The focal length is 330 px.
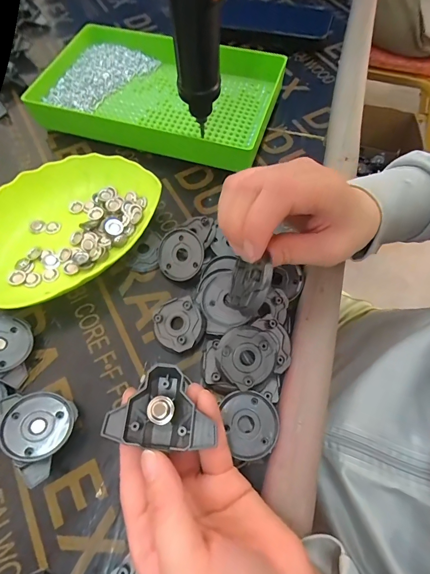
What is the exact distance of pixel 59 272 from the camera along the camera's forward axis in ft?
0.924

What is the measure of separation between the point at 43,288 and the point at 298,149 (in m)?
0.279

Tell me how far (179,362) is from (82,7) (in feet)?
1.816

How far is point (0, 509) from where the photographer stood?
21.0 centimetres

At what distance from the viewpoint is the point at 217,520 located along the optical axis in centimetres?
17.9

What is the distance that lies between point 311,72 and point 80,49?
0.278 metres

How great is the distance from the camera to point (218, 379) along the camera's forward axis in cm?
23.2

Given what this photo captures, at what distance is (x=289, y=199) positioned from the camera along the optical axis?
162 millimetres

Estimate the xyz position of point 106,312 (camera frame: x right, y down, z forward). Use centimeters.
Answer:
(-8.8, 2.0, 26.9)

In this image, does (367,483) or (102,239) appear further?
(102,239)

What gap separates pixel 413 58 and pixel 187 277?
110.9 centimetres

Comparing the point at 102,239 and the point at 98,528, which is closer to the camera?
the point at 98,528

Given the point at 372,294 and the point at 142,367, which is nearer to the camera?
the point at 142,367

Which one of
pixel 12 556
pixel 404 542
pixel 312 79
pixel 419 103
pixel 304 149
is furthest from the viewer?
pixel 419 103

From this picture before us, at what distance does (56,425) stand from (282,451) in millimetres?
149

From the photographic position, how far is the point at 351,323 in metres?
0.414

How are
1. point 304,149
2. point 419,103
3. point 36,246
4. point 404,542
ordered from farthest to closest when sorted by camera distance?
point 419,103 > point 304,149 > point 36,246 > point 404,542

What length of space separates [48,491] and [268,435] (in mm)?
147

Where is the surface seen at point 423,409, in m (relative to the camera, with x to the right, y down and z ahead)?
(0.168, 0.098, 0.267)

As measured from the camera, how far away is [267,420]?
22.1cm

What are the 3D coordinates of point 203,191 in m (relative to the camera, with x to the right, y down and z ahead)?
(-0.011, -0.093, 0.323)

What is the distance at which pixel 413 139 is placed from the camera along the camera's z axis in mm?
1135

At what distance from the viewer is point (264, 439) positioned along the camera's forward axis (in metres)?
0.217
